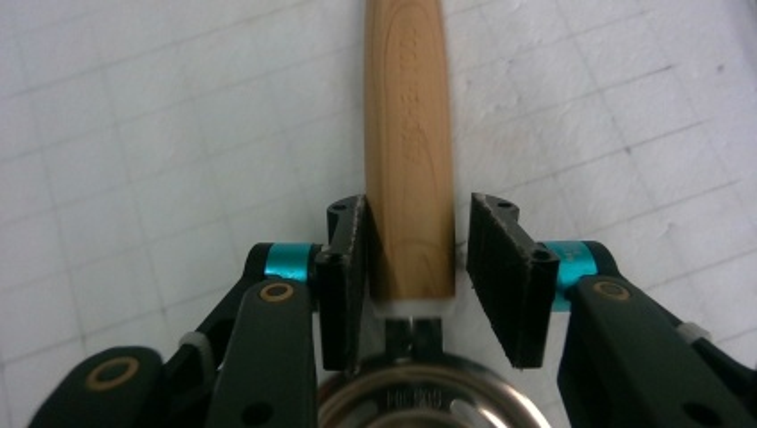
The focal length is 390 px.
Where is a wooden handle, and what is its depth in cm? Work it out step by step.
Position in the image: (407, 147)
Edge pixels: (364, 152), (450, 148)
Size in the image = sqrt((450 - 364)**2 + (152 - 148)**2) = 86 px
True size ~ 2.1 cm
Depth = focal length * true size / size in the image = 390 * 2.1 / 86 = 9.5 cm
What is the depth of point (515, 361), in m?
0.070
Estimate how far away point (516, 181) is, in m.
0.114
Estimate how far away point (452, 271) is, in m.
0.087
